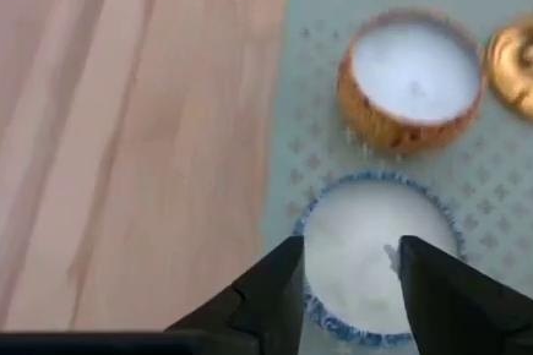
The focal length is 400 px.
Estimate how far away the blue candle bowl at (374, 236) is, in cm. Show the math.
True size ~ 6.1 cm
Edge pixels: (326, 330), (411, 181)
Size in pixels = sqrt((411 - 326)**2 + (330 - 181)**2) = 172 px
Depth = focal length * true size / size in pixels = 400 * 6.1 / 172 = 14.2 cm
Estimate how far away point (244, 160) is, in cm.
33.1
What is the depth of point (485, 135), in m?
0.195
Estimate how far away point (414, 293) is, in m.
0.093
